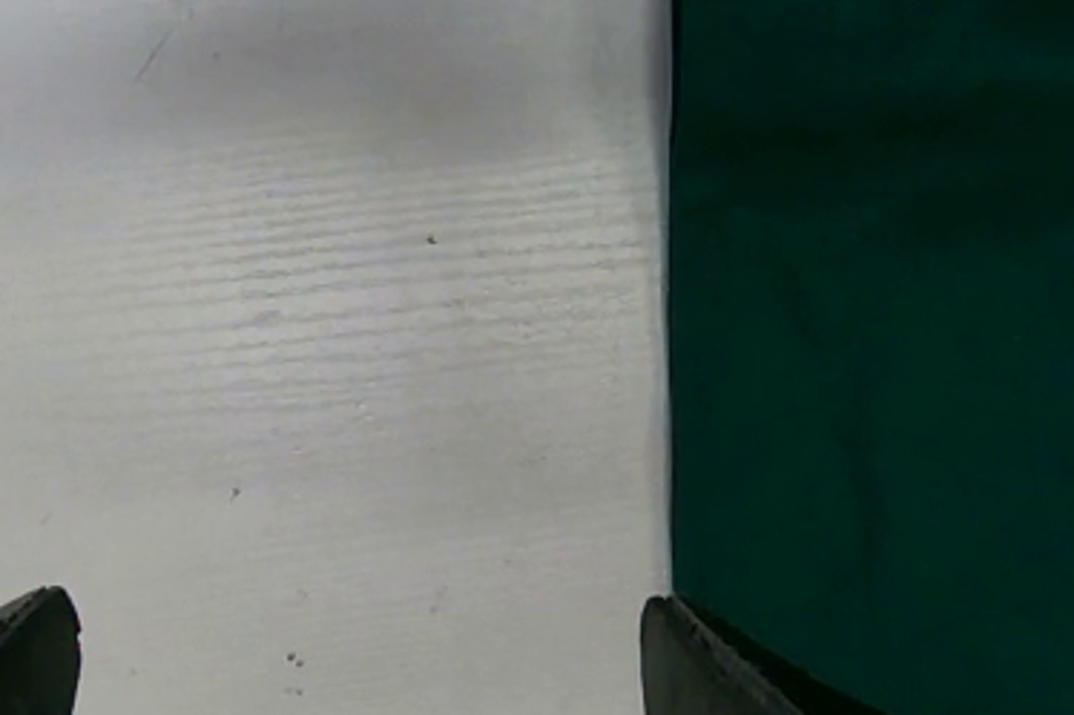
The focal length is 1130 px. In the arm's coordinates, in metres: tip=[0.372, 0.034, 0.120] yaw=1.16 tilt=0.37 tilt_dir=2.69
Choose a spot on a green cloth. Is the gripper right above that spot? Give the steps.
Green cloth: at (995, 271)
Where the gripper would land: (376, 322)
Offset right in the image ≈ 0.127 m
Offset up in the image ≈ 0.013 m
Image right, in the arm's axes = (cos(yaw), sin(yaw)) = (cos(1.16), sin(1.16)) = (0.399, 0.917)
Image up, in the arm's axes = (-sin(yaw), cos(yaw)) = (-0.917, 0.399)
Move = offset right × image right + offset up × image up = 0.127 × (0.399, 0.917) + 0.013 × (-0.917, 0.399) = (0.039, 0.122) m
Target = tip + move = (0.372, 0.034) + (0.039, 0.122) = (0.411, 0.156) m
Distance to move = √(0.039² + 0.122²) = 0.128 m
Lined up (within 0.02 m)? 0.128 ≥ 0.02, so no
